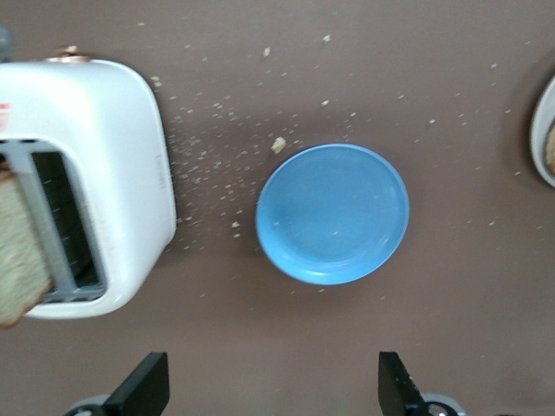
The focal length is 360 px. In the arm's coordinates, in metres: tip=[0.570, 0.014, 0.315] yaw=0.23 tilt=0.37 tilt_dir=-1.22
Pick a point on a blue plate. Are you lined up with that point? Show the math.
Blue plate: pixel (332, 213)
Going straight down, the gripper lands at: (276, 170)
Error right in the picture: about 0.072 m
Error up in the picture: about -0.068 m
Picture right, in the arm's axes = (cos(yaw), sin(yaw)) = (cos(0.23), sin(0.23)) = (0.974, 0.228)
Picture up, in the arm's axes = (-sin(yaw), cos(yaw)) = (-0.228, 0.974)
Move = error right * picture right + error up * picture up = 0.072 * (0.974, 0.228) + (-0.068) * (-0.228, 0.974) = (0.086, -0.050) m
Target = tip + move = (0.570, 0.014) + (0.086, -0.050) = (0.656, -0.036) m
Length of the move = sqrt(0.086^2 + (-0.050)^2) = 0.099 m
Lined up (within 0.02 m)? 0.099 >= 0.02, so no
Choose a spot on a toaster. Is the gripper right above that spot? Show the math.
Toaster: pixel (83, 144)
Going straight down, the gripper lands at: (276, 170)
Error right in the picture: about -0.146 m
Error up in the picture: about 0.067 m
Picture right, in the arm's axes = (cos(yaw), sin(yaw)) = (cos(0.23), sin(0.23)) = (0.974, 0.228)
Picture up, in the arm's axes = (-sin(yaw), cos(yaw)) = (-0.228, 0.974)
Move = error right * picture right + error up * picture up = -0.146 * (0.974, 0.228) + 0.067 * (-0.228, 0.974) = (-0.157, 0.032) m
Target = tip + move = (0.570, 0.014) + (-0.157, 0.032) = (0.413, 0.046) m
Length of the move = sqrt((-0.157)^2 + 0.032^2) = 0.160 m
Lined up (within 0.02 m)? 0.160 >= 0.02, so no
